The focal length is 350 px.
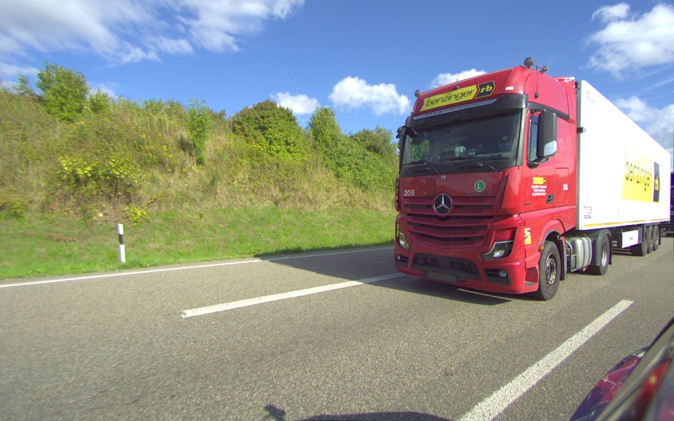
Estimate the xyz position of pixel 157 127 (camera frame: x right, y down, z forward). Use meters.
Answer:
(-9.66, -4.21, 19.19)

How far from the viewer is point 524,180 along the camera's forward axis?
5253 mm

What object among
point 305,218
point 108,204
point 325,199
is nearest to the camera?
point 108,204

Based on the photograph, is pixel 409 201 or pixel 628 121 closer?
pixel 409 201

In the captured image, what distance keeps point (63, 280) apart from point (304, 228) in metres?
10.5

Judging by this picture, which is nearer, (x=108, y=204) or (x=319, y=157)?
(x=108, y=204)

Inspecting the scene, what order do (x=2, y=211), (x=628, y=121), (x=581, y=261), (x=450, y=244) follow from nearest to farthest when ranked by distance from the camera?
(x=450, y=244), (x=581, y=261), (x=628, y=121), (x=2, y=211)

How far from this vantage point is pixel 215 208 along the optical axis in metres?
15.5

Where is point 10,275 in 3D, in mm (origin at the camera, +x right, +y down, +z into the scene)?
(-6751, 1391, 7310)

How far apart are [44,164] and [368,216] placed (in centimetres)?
1512

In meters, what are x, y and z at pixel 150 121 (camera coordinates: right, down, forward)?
(-9.64, -4.32, 18.41)

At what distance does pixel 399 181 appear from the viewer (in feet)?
22.8

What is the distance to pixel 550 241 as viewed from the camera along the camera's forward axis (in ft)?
19.4

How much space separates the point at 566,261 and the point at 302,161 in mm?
19000

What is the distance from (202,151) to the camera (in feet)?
59.4

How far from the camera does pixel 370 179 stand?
2464 cm

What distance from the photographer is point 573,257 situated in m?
7.03

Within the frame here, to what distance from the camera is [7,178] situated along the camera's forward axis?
38.5 ft

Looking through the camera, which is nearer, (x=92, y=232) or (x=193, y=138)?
(x=92, y=232)

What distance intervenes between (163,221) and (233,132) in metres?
11.0

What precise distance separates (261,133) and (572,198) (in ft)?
67.3

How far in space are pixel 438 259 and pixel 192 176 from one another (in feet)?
42.0

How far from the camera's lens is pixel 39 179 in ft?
39.7
